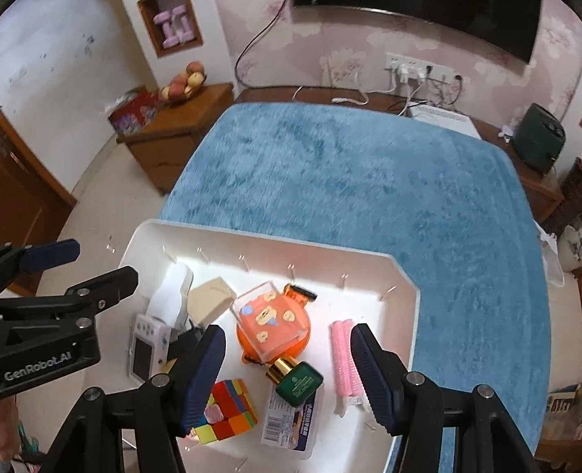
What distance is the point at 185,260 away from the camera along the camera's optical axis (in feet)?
1.077

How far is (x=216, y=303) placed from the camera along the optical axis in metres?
0.271

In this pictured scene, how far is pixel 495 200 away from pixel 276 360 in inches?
16.99

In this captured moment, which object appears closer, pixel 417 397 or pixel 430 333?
pixel 417 397

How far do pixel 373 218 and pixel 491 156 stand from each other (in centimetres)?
34.4

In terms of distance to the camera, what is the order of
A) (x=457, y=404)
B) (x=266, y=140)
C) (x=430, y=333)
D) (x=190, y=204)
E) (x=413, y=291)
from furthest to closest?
(x=266, y=140) → (x=190, y=204) → (x=430, y=333) → (x=413, y=291) → (x=457, y=404)

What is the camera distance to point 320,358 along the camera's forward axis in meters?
0.250

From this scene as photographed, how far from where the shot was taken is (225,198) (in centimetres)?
38.2

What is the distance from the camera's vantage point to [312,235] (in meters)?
0.332

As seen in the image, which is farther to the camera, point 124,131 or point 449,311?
point 124,131

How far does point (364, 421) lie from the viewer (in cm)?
20.6

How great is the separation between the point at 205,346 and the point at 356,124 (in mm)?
472

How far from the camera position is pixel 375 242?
318 millimetres

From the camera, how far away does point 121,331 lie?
24.0 cm

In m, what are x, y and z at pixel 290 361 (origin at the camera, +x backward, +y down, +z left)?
(-0.200, 0.107, 0.001)

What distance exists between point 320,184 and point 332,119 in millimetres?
183

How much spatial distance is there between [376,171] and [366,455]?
384 millimetres

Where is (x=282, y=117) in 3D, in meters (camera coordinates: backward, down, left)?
(-0.481, -0.245, 0.016)

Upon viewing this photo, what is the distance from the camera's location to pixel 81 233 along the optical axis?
1.308 meters

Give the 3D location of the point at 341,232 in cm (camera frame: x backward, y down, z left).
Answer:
(-33.0, -0.6, -6.7)

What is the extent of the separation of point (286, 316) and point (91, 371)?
23.4 centimetres

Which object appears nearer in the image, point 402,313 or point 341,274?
point 402,313

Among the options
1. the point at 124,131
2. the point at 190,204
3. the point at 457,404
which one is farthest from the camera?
the point at 124,131
